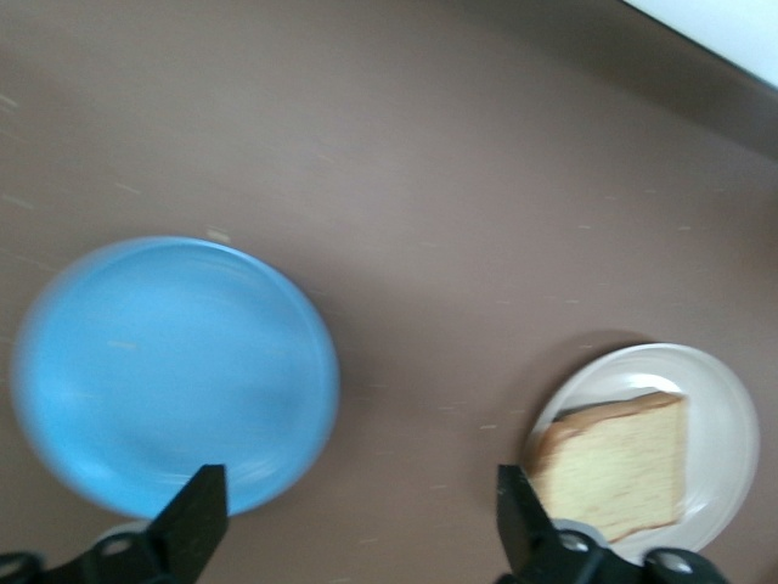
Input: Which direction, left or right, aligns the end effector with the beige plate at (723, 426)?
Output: Right, no doubt.
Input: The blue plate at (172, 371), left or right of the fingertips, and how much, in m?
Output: From here, 0.147 m to the left.
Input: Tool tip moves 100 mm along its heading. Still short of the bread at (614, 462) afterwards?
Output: yes
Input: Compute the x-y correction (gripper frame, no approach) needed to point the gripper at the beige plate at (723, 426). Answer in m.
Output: You'd move 0.296 m to the right and 0.070 m down.
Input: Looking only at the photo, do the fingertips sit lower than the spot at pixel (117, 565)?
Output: No.
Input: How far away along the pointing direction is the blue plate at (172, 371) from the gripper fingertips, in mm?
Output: Still 169 mm.
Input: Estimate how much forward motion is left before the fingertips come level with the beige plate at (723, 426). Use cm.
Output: 23.5 cm from the fingertips.
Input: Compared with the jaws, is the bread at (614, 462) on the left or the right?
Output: Right, as far as I can tell.
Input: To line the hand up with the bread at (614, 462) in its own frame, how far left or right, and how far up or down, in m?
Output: To line the gripper up with the bread at (614, 462) in its own frame, it should move 0.182 m to the right and 0.084 m down.
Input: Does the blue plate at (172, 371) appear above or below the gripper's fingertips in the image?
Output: The blue plate at (172, 371) appears above the gripper's fingertips in the image.
